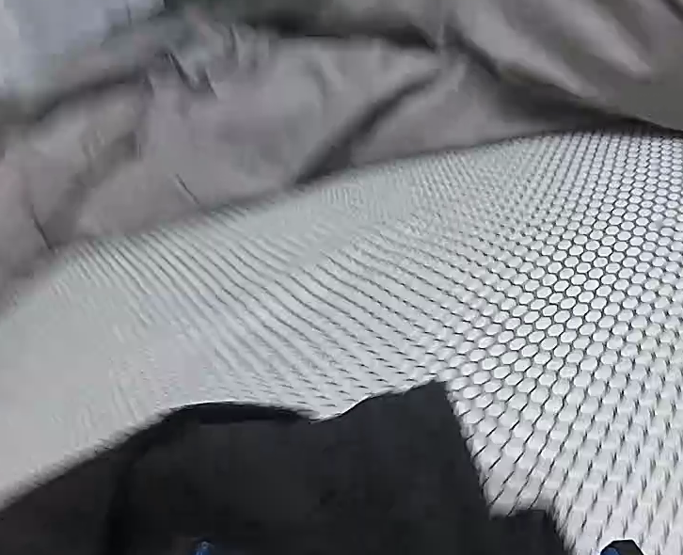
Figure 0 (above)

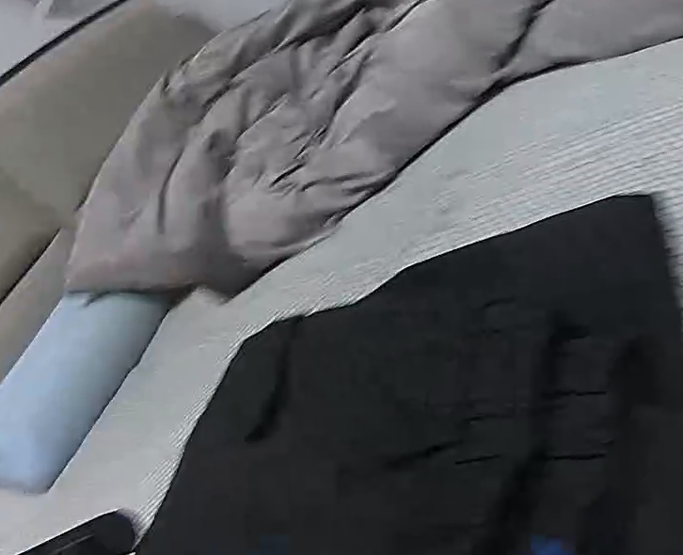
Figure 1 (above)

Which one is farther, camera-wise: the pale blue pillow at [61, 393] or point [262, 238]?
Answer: pale blue pillow at [61, 393]
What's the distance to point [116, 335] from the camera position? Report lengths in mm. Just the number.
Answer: 976
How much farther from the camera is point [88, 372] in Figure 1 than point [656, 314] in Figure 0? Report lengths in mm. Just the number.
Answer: 686
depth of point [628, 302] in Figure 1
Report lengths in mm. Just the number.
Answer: 236
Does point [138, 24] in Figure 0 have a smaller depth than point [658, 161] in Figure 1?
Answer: No.
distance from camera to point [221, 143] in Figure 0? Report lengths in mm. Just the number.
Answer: 503
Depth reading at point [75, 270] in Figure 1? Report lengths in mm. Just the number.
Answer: 1009
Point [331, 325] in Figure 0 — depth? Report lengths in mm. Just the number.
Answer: 332
